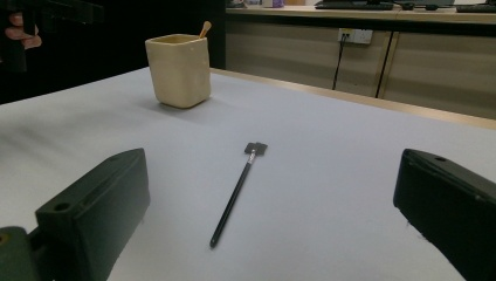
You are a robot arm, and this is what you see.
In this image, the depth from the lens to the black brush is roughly 0.254 m.
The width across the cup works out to 0.098 m.
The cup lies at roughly 0.403 m from the camera.
